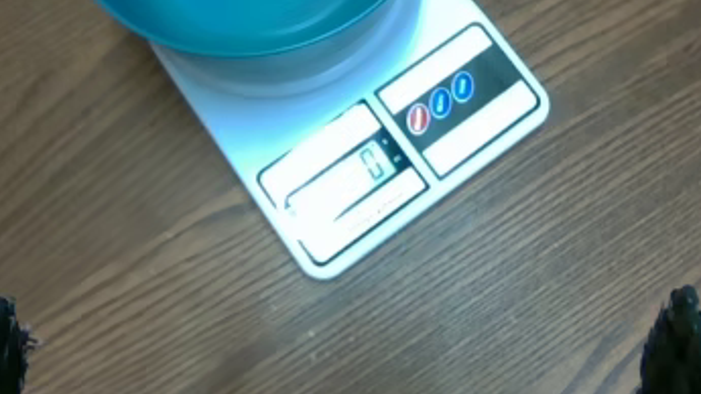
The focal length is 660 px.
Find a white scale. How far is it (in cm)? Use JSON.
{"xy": [352, 141], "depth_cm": 33.1}
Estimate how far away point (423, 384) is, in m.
0.312
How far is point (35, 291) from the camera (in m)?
0.336
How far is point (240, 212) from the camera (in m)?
0.343
